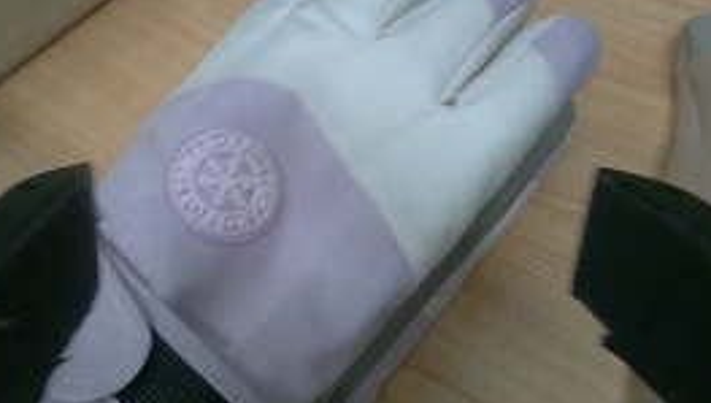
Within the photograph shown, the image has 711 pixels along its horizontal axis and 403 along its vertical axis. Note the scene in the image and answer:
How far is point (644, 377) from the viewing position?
85mm

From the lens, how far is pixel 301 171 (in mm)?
147

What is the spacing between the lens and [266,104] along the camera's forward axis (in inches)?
6.01

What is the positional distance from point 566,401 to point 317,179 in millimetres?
102

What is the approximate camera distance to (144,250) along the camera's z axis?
0.455ft

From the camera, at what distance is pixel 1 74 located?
26.9 centimetres

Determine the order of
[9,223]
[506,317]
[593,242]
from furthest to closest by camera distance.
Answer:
1. [506,317]
2. [593,242]
3. [9,223]

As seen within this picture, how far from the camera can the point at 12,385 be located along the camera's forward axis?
65 millimetres

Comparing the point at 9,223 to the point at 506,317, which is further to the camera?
the point at 506,317

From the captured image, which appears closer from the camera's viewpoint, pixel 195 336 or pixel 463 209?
pixel 195 336

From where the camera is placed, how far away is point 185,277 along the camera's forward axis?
0.133m

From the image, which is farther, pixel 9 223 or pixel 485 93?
pixel 485 93

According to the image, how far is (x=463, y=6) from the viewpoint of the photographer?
6.94 inches

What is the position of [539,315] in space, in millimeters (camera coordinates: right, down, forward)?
(58, 36, 199)

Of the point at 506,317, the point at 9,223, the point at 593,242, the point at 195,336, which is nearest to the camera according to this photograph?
the point at 9,223

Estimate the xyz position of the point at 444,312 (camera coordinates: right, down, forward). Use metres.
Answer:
(0.028, 0.036, 0.200)

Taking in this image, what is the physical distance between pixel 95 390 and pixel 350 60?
10.4cm

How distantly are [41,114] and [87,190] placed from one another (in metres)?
0.210

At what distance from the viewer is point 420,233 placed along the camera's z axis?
14.2 cm

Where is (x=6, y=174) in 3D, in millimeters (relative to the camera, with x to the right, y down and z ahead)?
(-153, -11, 239)

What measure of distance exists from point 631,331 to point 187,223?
0.305 ft

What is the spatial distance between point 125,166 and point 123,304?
51mm

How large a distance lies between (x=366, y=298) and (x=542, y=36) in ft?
0.308
